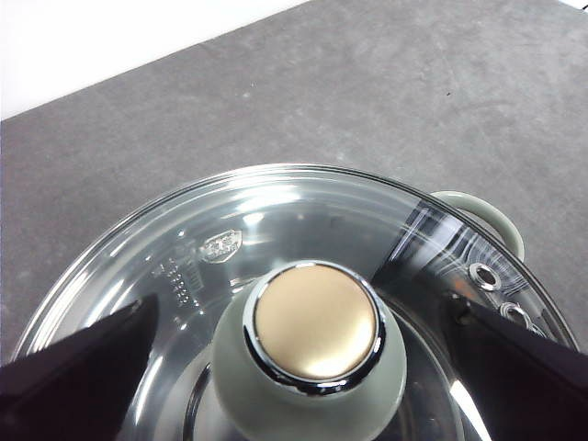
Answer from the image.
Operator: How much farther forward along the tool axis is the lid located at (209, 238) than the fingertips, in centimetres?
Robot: 10.0 centimetres forward.
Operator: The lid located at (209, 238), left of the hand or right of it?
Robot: Left.
